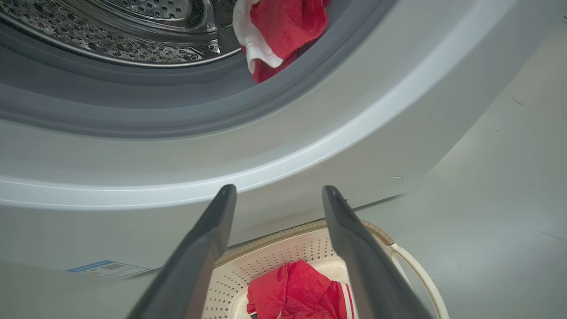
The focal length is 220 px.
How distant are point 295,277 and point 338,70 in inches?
11.50

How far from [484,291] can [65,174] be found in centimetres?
56.4

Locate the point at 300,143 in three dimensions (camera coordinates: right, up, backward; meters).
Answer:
(0.019, 0.014, -0.212)

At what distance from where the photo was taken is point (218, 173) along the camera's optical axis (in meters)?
0.214

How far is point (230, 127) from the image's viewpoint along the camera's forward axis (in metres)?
0.170

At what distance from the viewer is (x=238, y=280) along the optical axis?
0.296m

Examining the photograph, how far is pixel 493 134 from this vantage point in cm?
51.2

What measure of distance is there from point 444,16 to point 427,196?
0.387 metres

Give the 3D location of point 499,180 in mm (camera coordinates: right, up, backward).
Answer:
(467, -45, -440)

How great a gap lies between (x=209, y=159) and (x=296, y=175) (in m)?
0.088

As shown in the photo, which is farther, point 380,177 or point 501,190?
point 501,190

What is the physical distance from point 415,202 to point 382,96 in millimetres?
330

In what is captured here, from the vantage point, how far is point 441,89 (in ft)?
0.577

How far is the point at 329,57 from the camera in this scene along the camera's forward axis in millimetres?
143

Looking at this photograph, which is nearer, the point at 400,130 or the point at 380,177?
the point at 400,130

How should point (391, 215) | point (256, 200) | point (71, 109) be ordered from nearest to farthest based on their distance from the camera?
point (71, 109) < point (256, 200) < point (391, 215)

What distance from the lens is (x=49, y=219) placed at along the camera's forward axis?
17.0 cm

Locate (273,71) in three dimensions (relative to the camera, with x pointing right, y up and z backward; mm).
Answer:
(-5, 67, -166)

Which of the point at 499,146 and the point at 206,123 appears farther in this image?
the point at 499,146

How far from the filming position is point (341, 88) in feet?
0.559

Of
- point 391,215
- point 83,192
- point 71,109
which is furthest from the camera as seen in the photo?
point 391,215

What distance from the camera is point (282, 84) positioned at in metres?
0.159

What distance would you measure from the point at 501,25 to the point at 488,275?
40.6cm
